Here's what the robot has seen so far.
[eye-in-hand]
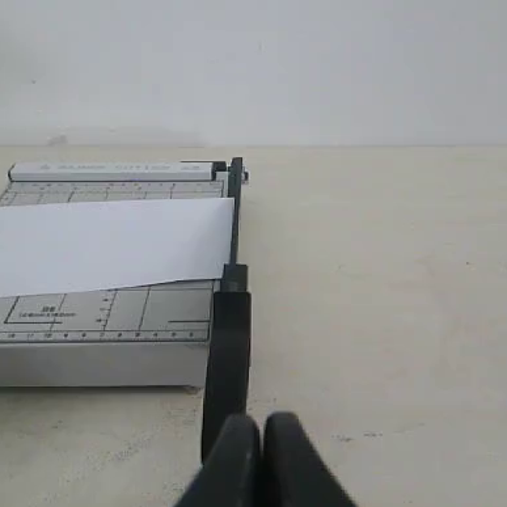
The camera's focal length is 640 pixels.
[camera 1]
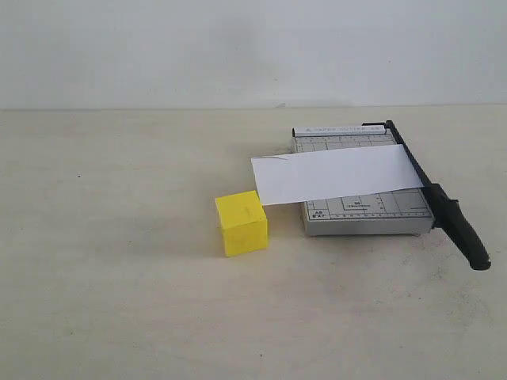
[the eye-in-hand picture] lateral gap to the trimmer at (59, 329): Left 11.0 cm
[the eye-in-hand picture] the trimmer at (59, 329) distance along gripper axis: 22.6 cm
